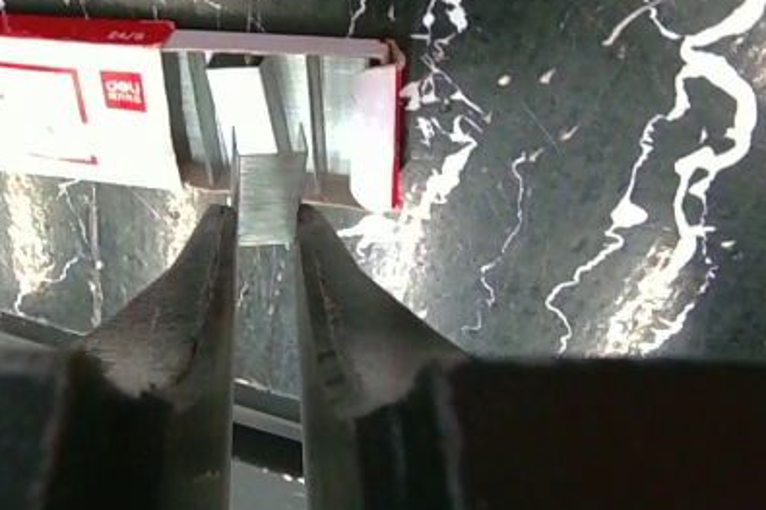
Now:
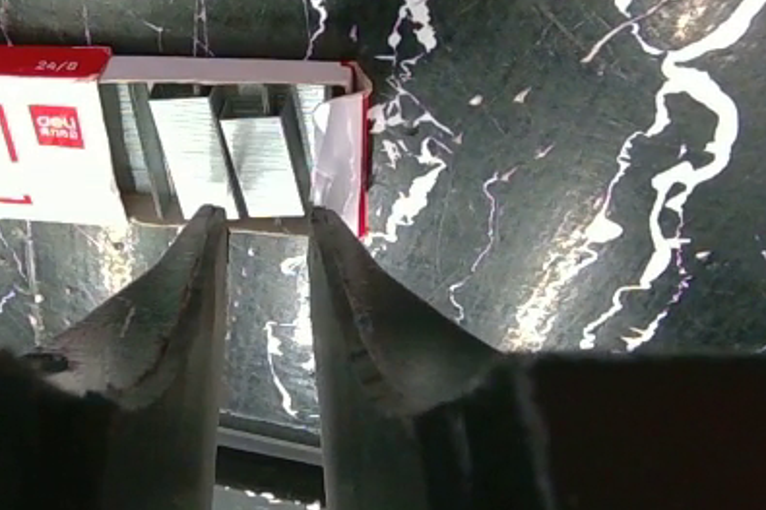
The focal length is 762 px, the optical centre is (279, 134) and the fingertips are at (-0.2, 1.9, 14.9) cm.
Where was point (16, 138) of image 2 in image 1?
[87, 101]
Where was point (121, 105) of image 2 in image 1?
[181, 74]
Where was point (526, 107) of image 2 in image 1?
[551, 88]
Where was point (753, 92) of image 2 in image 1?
out of view
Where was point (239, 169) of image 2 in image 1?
[285, 139]
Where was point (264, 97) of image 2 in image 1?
[309, 69]
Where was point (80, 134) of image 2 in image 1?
[143, 99]
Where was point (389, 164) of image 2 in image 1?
[423, 141]
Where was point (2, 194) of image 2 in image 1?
[72, 155]
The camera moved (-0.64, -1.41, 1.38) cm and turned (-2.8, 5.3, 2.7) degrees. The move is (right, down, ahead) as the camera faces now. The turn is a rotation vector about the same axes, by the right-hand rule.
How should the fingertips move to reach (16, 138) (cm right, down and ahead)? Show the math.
Match in image 1: (87, 101)
Lens distortion: small
Without the rotation = (87, 101) rotated by (2.8, -5.3, -2.7) degrees = (7, 73)
Shift in y = 73 - 138 = -65 px
Pixels from centre = 73 - 134 = -61 px
Depth = (focal length * move down - pixels from centre * move ahead) / shift = (762 * (-1.41) - (-61) * 1.38) / (-65) = (-1074.42 - (-84.18)) / (-65) = -990.24 / (-65) = 15.2 cm
Right of the camera = (x - centre x) * depth / focal length = (16 - 279) * 15.2 / 762 = -5.2 cm
Down from the camera = (y - centre y) * depth / focal length = (138 - 134) * 15.2 / 762 = 0.1 cm
From the fingertips = (right, down, depth) - fingertips = (-5.2, 0.1, 15.2) - (-0.2, 1.9, 14.9) = (-5.0, -1.8, 0.3) cm
Between the fingers? no
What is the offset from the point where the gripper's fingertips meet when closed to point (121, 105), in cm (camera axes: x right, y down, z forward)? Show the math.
Match in image 1: (181, 74)
Lens distortion: small
Without the rotation = (181, 74) rotated by (2.8, -5.3, -2.7) degrees = (104, 42)
Shift in y = 42 - 105 = -63 px
Pixels from centre = 42 - 134 = -92 px
Depth = (focal length * move down - pixels from centre * move ahead) / shift = (762 * (-1.41) - (-92) * 1.38) / (-63) = (-1074.42 - (-126.96)) / (-63) = -947.46 / (-63) = 15.0 cm
Right of the camera = (x - centre x) * depth / focal length = (121 - 279) * 15.0 / 762 = -3.1 cm
Down from the camera = (y - centre y) * depth / focal length = (105 - 134) * 15.0 / 762 = -0.6 cm
From the fingertips = (right, down, depth) - fingertips = (-3.1, -0.6, 15.0) - (-0.2, 1.9, 14.9) = (-2.9, -2.5, 0.1) cm
Between the fingers? no
